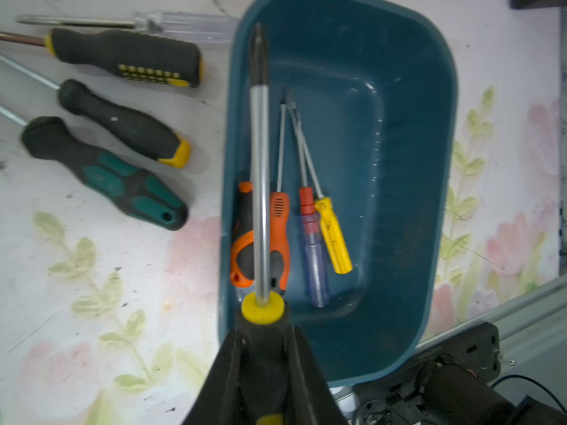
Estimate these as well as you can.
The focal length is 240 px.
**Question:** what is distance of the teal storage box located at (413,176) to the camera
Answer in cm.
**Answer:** about 22.7 cm

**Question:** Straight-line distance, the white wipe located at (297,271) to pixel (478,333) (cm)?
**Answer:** white wipe not found

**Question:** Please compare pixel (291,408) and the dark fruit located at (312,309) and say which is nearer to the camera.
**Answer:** can't see any dark fruit

